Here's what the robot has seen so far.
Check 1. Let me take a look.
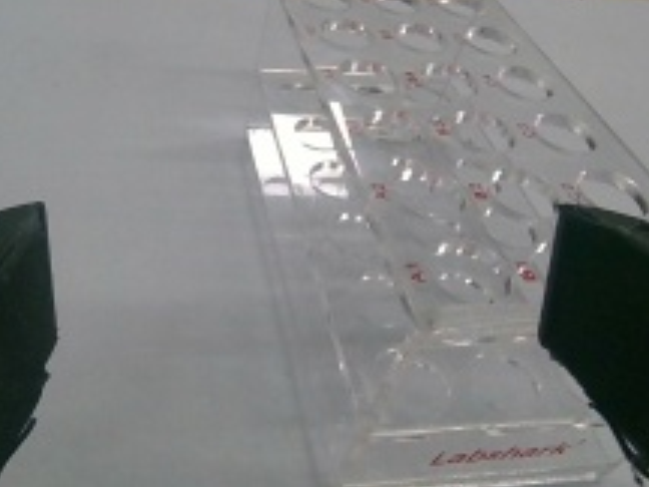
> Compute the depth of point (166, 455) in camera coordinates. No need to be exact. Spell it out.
one hundred sixty-six millimetres
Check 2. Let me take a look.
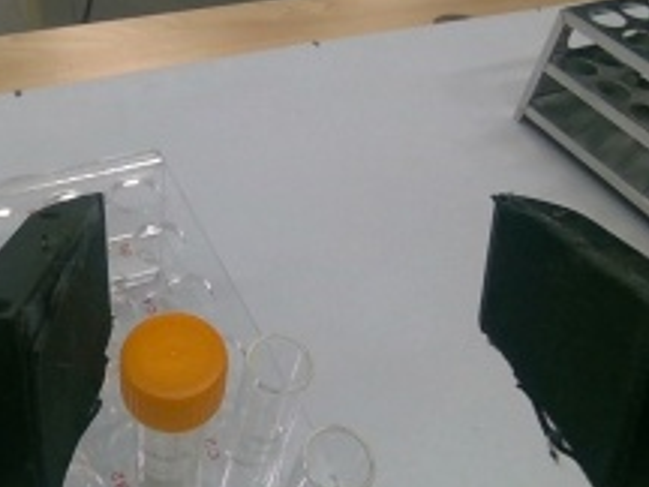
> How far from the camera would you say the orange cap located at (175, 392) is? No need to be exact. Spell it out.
one hundred seventeen millimetres
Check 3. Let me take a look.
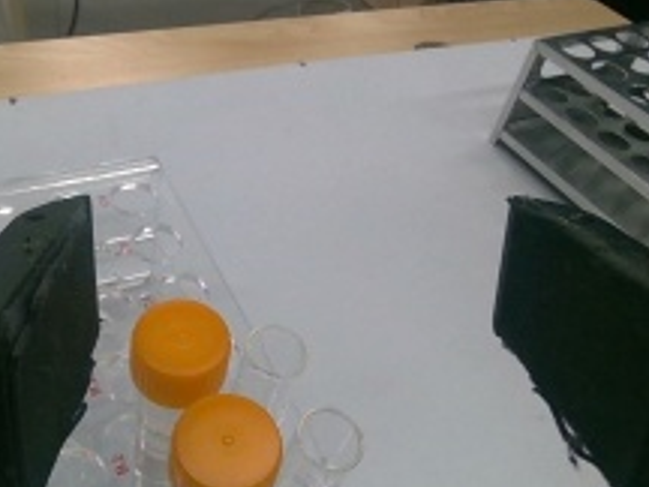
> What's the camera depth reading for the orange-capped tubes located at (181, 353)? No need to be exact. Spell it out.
one hundred thirty millimetres
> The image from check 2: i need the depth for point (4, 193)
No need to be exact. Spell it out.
two hundred eight millimetres
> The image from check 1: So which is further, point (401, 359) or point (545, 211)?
point (545, 211)
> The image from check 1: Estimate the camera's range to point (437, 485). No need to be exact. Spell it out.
one hundred seventy-eight millimetres
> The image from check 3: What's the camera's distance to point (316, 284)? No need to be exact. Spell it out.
three hundred eighteen millimetres
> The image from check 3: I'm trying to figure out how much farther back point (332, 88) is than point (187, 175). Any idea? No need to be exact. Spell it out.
ninety-three millimetres
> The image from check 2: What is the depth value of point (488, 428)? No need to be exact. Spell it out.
two hundred sixty-six millimetres
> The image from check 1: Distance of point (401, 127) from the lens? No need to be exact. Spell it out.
one hundred seventy-one millimetres
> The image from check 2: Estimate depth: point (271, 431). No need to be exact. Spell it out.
one hundred seventy-three millimetres
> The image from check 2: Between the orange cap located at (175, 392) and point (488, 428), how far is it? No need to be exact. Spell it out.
one hundred seventy-nine millimetres
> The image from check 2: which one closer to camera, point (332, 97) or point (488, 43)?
point (332, 97)
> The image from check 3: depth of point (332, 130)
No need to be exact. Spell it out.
four hundred twelve millimetres
